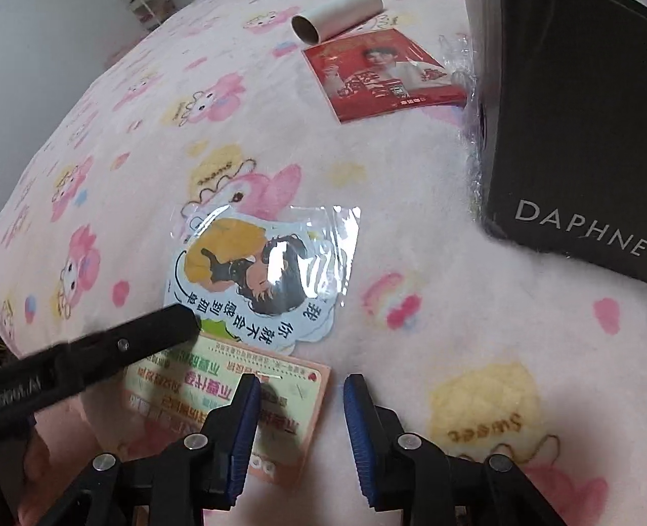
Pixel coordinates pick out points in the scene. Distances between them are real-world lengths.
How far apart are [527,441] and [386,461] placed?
0.184 ft

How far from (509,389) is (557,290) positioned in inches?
1.90

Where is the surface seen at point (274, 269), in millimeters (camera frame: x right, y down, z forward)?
(-21, 3, 137)

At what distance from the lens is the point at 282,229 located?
0.146m

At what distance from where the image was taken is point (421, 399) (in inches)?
3.82

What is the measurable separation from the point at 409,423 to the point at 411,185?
0.104 metres

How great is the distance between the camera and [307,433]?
0.334 feet

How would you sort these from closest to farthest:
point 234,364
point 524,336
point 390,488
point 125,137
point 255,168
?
1. point 390,488
2. point 524,336
3. point 234,364
4. point 255,168
5. point 125,137

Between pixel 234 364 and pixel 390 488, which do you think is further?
pixel 234 364

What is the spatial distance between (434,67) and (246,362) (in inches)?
8.81

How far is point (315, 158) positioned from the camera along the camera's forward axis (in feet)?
0.536

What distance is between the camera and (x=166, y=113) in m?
0.265

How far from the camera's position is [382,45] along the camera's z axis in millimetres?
210

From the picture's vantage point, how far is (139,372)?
13.5 cm

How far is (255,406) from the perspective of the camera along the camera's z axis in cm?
9.7

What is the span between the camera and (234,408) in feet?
0.287

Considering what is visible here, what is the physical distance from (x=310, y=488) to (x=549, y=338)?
107 mm

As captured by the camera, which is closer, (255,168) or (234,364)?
(234,364)

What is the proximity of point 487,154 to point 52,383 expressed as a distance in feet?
0.595

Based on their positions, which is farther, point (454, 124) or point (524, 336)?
point (454, 124)

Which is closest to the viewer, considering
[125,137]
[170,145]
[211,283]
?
[211,283]

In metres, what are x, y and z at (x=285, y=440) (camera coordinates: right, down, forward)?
(-0.014, 0.066, 0.103)

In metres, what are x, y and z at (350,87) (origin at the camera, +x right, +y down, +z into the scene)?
(0.020, -0.119, 0.187)
